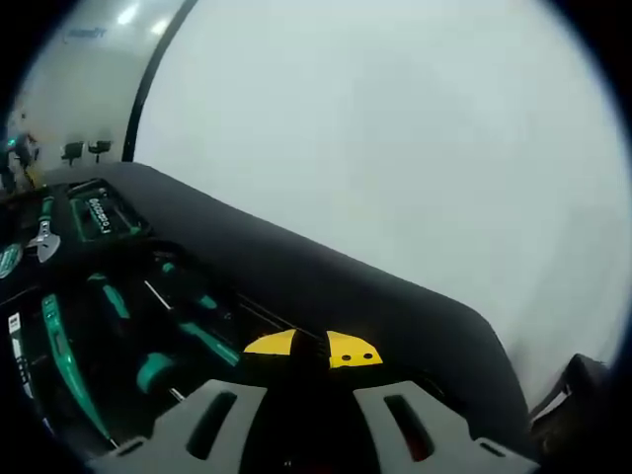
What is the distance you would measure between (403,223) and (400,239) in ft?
0.088

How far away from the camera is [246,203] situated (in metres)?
0.412

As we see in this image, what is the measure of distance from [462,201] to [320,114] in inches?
11.04

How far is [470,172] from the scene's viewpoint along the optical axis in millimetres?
254

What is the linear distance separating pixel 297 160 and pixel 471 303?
0.421 m

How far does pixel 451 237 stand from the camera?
290mm

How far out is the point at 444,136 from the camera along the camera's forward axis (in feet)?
0.842

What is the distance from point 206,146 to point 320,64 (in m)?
0.315

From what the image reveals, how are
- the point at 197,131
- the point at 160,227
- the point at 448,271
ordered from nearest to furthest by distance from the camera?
1. the point at 160,227
2. the point at 448,271
3. the point at 197,131

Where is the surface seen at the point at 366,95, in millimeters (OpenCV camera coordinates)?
(88, -235, 283)

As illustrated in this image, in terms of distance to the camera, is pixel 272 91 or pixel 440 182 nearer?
pixel 440 182

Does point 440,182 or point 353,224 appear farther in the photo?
point 353,224

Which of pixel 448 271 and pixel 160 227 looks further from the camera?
pixel 448 271

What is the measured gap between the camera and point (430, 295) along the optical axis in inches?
11.35

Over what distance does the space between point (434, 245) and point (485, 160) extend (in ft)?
0.571

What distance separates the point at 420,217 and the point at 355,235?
11.4 centimetres

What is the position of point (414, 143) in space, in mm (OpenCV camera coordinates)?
(158, -146, 279)

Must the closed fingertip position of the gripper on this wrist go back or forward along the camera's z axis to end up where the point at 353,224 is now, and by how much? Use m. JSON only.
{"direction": "forward", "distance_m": 0.219}

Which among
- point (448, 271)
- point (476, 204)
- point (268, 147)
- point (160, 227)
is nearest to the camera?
point (160, 227)

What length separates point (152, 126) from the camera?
49.3 centimetres

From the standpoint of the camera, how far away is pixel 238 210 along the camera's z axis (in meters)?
0.407

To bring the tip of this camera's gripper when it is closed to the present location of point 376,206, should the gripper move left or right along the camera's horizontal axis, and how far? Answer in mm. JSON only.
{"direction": "right", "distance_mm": 90}

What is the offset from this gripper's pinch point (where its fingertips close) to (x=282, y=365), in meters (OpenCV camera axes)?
(-0.024, -0.004, -0.057)

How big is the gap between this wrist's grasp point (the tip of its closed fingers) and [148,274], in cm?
14.3

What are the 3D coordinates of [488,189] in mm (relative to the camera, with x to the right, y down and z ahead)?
(286, -77, 247)

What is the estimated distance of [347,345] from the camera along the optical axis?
0.092 meters

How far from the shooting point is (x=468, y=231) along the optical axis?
0.276 metres
